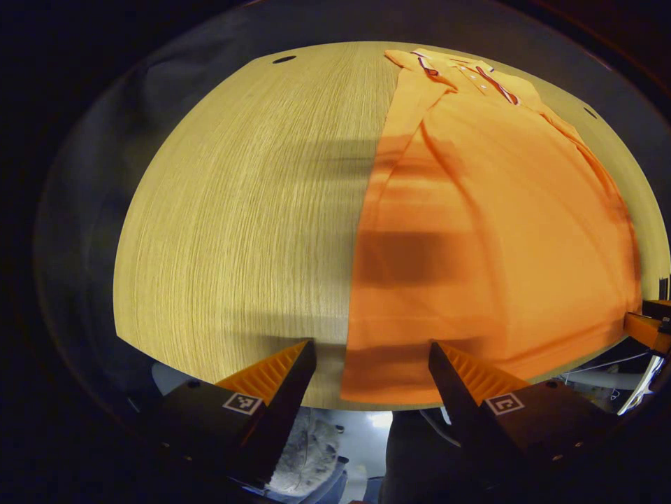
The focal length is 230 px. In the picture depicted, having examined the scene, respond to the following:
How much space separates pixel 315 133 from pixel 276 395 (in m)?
0.234

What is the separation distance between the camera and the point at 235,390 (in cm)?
7.8

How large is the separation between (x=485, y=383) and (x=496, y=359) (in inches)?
2.70

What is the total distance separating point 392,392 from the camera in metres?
0.127

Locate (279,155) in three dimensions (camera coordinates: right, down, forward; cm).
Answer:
(-5.7, -10.4, 19.2)

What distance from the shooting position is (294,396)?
97 mm

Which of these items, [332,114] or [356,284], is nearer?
[356,284]

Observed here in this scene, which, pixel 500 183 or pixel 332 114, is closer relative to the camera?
pixel 500 183

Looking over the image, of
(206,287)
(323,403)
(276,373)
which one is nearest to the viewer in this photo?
(276,373)

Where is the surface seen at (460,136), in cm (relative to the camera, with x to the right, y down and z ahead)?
(11.7, -13.1, 16.7)

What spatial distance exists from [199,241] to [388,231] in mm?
168

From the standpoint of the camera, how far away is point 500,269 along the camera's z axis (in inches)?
5.27

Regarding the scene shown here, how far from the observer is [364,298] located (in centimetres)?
14.8

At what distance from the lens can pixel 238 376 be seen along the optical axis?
0.092m

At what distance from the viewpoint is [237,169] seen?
0.646ft

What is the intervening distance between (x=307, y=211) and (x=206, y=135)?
227mm

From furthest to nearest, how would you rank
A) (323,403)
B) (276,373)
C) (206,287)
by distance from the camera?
1. (206,287)
2. (323,403)
3. (276,373)

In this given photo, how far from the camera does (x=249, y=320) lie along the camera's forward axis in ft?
0.512

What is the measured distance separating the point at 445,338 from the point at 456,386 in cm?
5.5

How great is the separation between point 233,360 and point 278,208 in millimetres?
146

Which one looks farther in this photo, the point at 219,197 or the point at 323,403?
the point at 219,197

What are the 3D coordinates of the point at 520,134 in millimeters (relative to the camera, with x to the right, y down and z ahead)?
(208, -163, 158)

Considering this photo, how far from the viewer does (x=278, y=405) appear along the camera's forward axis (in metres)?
0.076
